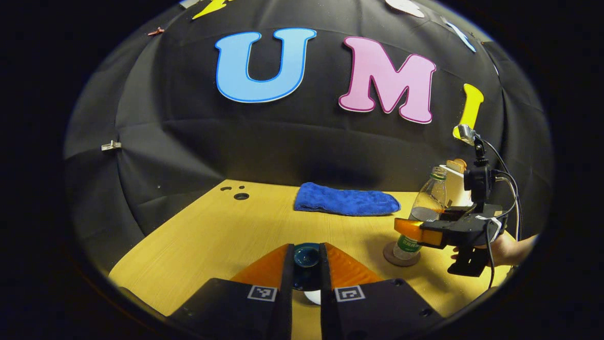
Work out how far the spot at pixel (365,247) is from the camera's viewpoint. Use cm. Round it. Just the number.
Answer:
31
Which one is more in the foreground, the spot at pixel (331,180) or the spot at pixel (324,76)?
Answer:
spot at pixel (324,76)
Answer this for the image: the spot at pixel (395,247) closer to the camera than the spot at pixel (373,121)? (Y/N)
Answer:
Y.
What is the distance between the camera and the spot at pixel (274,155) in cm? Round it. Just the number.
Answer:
56
